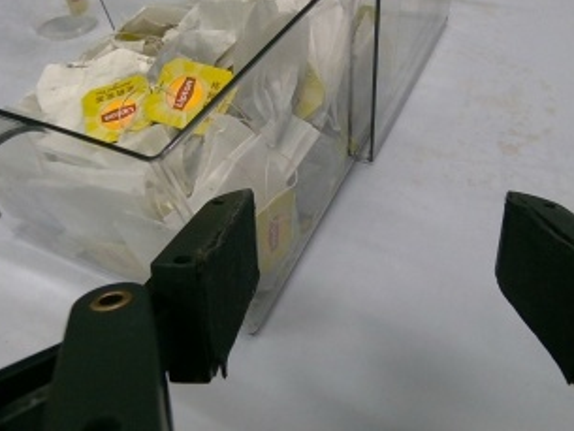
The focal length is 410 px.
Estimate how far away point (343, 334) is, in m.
0.160
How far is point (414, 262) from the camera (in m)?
0.181
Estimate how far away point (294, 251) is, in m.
0.171
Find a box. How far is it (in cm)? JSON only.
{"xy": [251, 106], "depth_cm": 15.3}
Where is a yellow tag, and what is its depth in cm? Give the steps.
Pixel: (113, 102)
Opposite edges: (85, 122), (142, 102)
Size in pixels = sqrt((142 - 85)^2 + (122 - 102)^2) = 60 px
Actual size ≈ 2.5 cm
Depth = focal length * actual size / size in pixels = 410 * 2.5 / 60 = 17.1 cm
